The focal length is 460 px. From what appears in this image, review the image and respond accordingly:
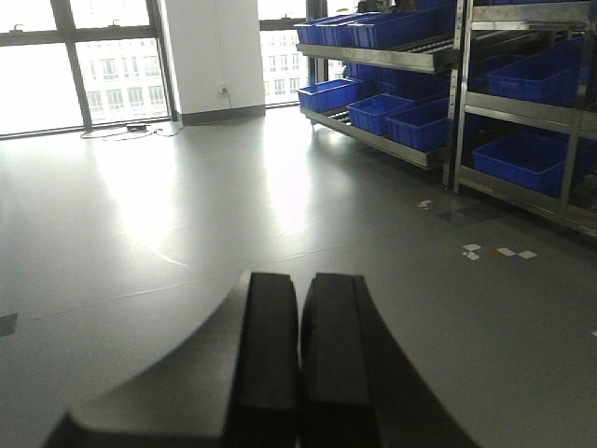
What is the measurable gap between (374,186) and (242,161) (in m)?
1.049

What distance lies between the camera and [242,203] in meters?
2.557

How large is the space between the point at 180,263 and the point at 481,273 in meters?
1.215

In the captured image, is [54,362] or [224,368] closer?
[224,368]

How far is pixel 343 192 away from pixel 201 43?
8.100 ft

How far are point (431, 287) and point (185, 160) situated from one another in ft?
7.254

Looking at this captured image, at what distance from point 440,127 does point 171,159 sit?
193.4 centimetres

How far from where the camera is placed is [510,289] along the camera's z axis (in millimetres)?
1666

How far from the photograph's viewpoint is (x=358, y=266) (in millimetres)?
1878

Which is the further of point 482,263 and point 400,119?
point 400,119

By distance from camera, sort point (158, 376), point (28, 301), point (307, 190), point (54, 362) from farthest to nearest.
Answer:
point (307, 190), point (28, 301), point (54, 362), point (158, 376)

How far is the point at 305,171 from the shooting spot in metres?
3.020

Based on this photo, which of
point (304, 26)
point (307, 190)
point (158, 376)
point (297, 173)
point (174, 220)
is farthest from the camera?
point (304, 26)

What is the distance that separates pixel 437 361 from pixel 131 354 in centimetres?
93.9

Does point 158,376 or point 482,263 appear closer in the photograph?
point 158,376

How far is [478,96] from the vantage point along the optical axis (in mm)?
2209

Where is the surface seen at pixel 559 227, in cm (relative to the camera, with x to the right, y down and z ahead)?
(121.3, 10.8, 209.1)

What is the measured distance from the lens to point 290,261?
1938 mm

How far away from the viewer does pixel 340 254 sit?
1.976 m

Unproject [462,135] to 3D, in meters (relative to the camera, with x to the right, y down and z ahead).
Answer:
(0.877, -0.342, 2.349)

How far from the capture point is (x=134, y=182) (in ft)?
9.763

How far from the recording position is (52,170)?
3308mm

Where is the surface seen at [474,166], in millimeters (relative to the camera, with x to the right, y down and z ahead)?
(974, -193, 2440)
